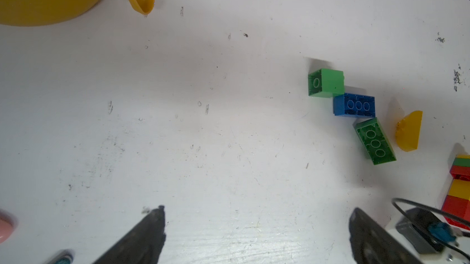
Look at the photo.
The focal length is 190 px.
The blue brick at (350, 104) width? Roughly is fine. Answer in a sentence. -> The width across the blue brick at (350, 104) works out to 3 centimeters.
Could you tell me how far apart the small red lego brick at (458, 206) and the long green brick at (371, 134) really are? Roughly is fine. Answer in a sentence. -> The estimated distance from the long green brick at (371, 134) to the small red lego brick at (458, 206) is 24 centimeters.
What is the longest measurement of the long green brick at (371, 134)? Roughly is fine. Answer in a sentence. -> Tip to tip, the long green brick at (371, 134) measures about 7 centimeters.
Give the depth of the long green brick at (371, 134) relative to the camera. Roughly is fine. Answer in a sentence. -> From where the picture was taken, the long green brick at (371, 134) is about 29 centimeters away.
